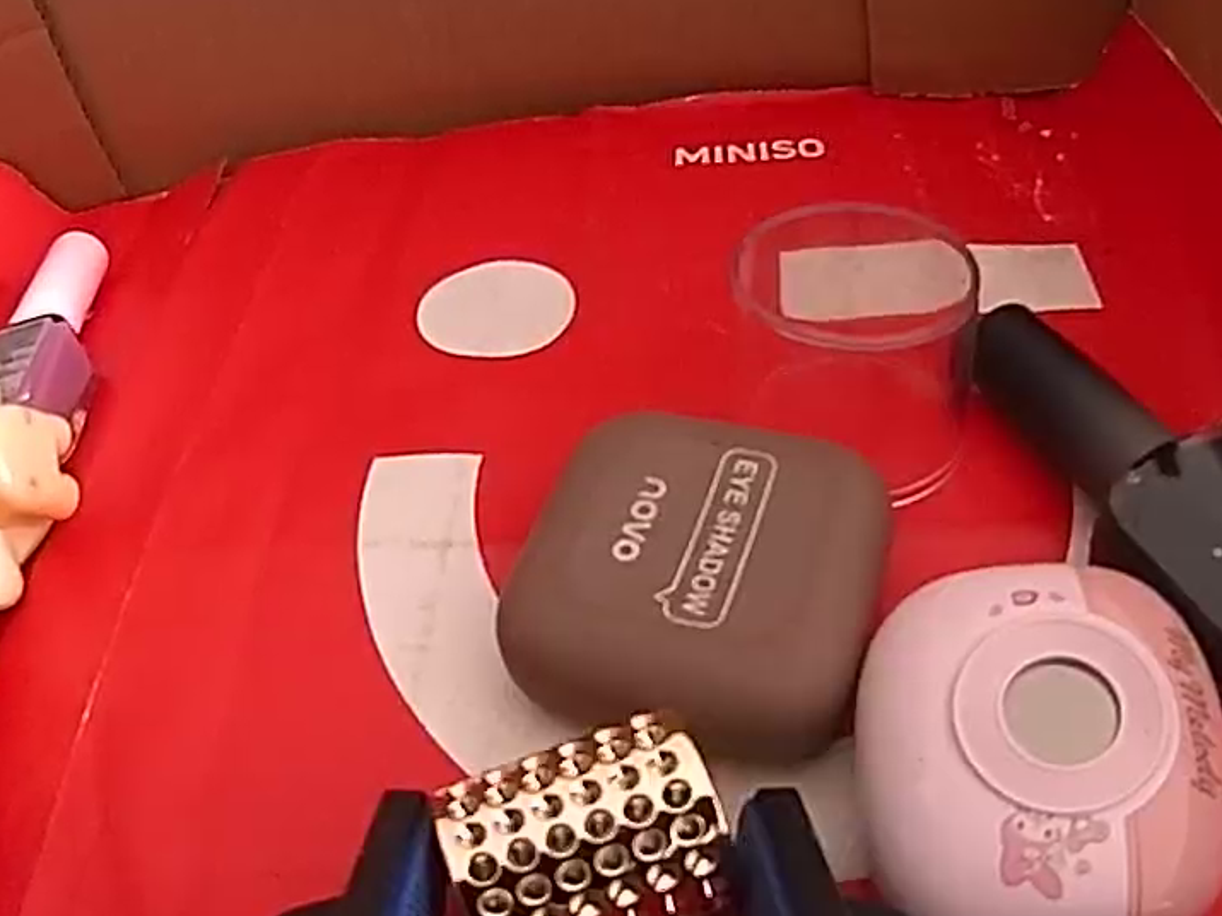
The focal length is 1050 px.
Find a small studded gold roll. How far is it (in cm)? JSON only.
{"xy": [588, 845], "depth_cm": 11.1}
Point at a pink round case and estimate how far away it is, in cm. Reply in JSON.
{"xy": [1055, 764], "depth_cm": 10.3}
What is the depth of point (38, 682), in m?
0.16
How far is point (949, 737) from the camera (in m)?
0.11
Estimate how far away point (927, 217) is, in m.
0.21
